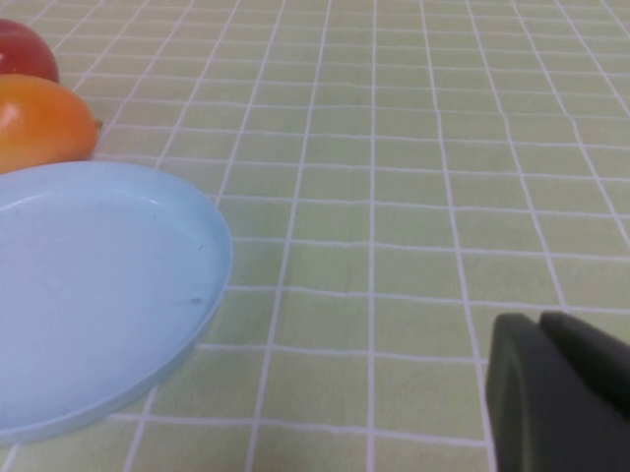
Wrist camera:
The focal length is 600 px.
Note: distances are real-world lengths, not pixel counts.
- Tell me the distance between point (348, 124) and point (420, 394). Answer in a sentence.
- It comes to 249mm.
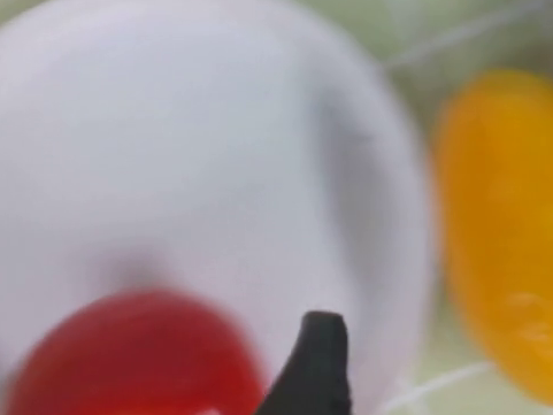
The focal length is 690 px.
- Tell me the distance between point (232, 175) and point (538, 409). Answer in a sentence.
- It comes to 148mm.
